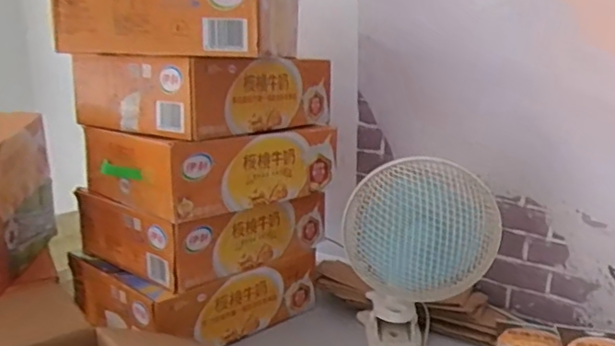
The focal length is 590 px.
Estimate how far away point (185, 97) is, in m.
0.890
